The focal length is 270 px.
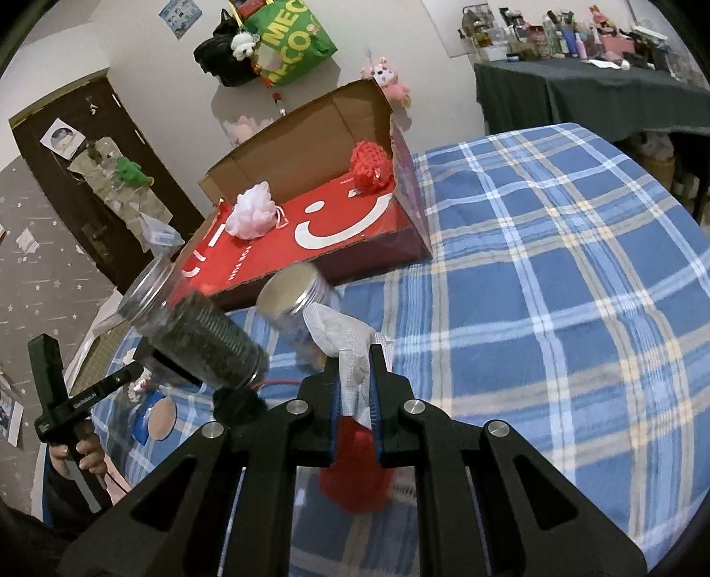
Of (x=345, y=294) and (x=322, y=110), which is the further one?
(x=322, y=110)

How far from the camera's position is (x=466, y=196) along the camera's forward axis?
253 mm

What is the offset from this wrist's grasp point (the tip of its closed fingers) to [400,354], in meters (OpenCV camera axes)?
(0.030, 0.010, 0.043)

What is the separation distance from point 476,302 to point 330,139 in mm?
349

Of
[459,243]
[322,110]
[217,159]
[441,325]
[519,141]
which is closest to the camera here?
[441,325]

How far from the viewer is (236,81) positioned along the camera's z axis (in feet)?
3.03

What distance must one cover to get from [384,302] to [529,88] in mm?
754

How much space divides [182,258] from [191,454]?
40.6cm

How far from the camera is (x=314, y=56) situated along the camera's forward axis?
80.5 centimetres

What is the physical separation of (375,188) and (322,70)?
1076 mm

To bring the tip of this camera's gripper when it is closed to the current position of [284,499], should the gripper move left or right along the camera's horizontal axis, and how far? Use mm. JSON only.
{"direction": "left", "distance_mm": 16}

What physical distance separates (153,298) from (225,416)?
0.299ft

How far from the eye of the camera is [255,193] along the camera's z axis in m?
0.40

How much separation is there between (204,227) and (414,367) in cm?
43.1

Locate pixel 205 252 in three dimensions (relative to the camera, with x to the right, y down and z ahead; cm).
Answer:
(-25.3, -5.2, 42.1)

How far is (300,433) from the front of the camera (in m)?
0.07

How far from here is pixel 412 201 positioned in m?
0.21

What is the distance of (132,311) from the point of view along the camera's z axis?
0.13m

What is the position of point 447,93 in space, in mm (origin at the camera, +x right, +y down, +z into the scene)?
(433, -864, 980)

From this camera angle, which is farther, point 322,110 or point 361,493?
point 322,110

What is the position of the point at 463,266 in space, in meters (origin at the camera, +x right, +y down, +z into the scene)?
(0.085, -0.013, 0.198)

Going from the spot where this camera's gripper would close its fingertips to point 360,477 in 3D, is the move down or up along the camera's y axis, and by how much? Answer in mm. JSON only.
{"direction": "down", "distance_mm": 55}

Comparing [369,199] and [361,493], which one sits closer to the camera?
[361,493]

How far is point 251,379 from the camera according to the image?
0.20 meters

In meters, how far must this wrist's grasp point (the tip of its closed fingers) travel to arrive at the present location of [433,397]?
0.05

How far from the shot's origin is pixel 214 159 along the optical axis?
1.36 m

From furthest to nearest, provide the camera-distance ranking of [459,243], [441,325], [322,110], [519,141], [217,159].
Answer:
[217,159] > [322,110] > [519,141] > [459,243] > [441,325]
